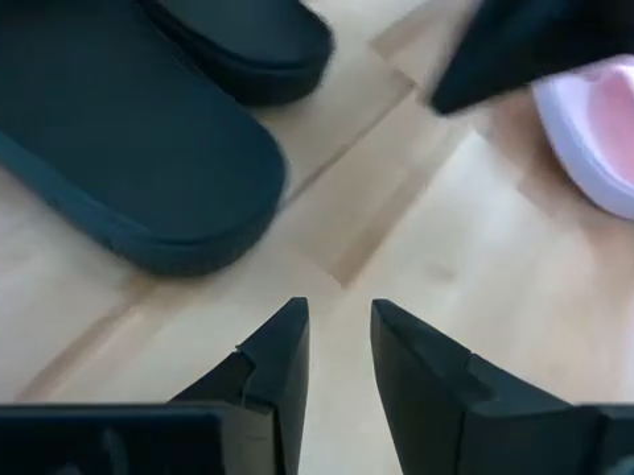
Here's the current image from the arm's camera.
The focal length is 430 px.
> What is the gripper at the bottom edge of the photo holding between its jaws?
The gripper is not holding anything.
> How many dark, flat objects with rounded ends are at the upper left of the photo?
Two
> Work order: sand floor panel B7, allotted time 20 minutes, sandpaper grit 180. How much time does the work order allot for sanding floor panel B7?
The work order allots 20 minutes.
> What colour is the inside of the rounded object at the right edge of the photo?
The inside of the object is pink.
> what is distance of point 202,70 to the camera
198 millimeters
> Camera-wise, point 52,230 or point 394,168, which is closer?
point 52,230
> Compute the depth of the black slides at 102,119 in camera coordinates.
161 millimeters
